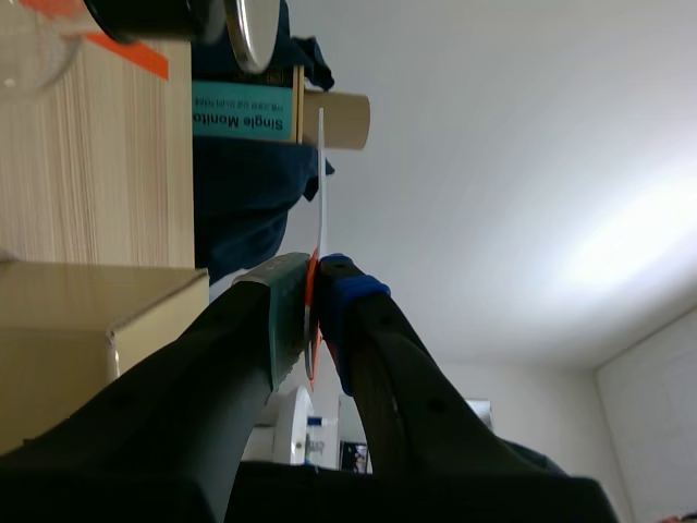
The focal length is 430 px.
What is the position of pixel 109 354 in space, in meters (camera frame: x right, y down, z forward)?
(-0.083, 0.032, 0.143)

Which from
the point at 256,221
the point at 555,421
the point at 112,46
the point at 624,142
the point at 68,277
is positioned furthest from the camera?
the point at 555,421

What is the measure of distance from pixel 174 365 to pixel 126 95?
1.139 feet

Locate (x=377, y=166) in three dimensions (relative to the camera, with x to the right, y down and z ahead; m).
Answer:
(0.065, -0.275, 1.269)

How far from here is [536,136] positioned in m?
1.14

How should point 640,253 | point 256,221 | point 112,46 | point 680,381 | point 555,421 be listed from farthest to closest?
point 555,421
point 680,381
point 640,253
point 256,221
point 112,46

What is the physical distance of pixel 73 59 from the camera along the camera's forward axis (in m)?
0.28

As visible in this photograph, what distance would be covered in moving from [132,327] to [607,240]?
1673mm

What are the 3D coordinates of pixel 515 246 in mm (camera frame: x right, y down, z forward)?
(592, -45, 1574)

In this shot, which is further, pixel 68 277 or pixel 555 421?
pixel 555 421

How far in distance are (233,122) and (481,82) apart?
0.70 meters

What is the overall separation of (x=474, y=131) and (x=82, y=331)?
1137 millimetres

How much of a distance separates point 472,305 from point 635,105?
44.58 inches

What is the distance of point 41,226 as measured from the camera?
25.6 cm

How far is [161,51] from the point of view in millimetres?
398

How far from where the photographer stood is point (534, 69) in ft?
3.22

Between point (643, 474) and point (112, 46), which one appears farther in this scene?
point (643, 474)

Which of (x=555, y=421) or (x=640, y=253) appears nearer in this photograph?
(x=640, y=253)

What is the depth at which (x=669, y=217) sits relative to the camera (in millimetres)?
1387

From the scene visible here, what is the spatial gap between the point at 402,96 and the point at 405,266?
0.81 meters

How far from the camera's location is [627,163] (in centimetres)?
120.8

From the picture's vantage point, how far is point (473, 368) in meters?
2.68

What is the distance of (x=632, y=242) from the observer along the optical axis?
1.51m
